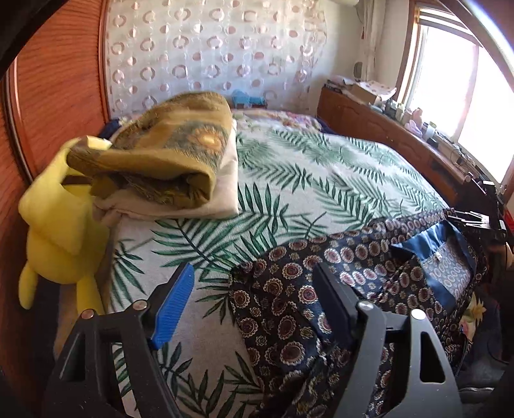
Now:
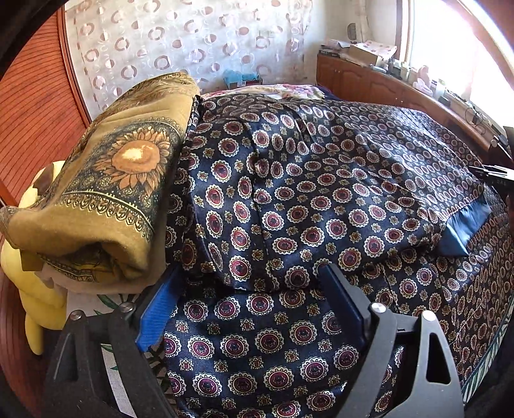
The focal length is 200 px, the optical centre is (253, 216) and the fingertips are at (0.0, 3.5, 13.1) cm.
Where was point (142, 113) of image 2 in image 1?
[201, 118]
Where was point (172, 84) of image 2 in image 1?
[215, 102]
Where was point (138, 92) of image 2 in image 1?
[185, 100]
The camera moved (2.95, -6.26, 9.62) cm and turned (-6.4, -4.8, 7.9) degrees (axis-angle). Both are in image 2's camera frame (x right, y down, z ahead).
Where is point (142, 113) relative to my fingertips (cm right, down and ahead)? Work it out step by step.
Same point in image 1: (201, 118)
Lens distortion: too large to triangulate
Depth ~ 14.4 cm
Right of the camera ~ -10.1 cm
Down from the camera ~ -9.4 cm
From the fingertips = (right, down, depth) - fingertips = (-10.1, -9.4, 14.4) - (0.0, 3.5, 13.1) = (-10.1, -12.9, 1.3) cm
Between the fingers? no
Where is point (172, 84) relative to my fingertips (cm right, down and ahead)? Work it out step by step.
Same point in image 1: (215, 102)
Lens distortion: too large to triangulate
Depth ~ 19.9 cm
Right of the camera ~ -10.3 cm
Down from the camera ~ -17.0 cm
From the fingertips = (right, down, depth) - fingertips = (-10.3, -17.0, 19.9) - (0.0, 3.5, 13.1) = (-10.3, -20.5, 6.8) cm
Between the fingers? no
